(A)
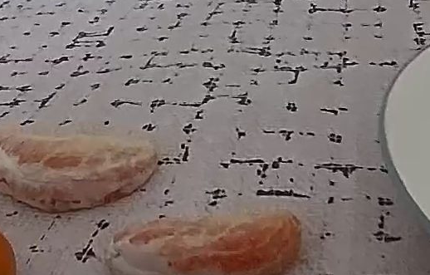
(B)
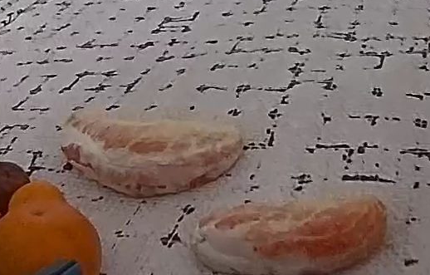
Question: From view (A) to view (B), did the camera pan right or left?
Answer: Left.

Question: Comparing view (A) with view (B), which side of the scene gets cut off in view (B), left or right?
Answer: Right.

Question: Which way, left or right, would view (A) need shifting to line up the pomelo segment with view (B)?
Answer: Right.

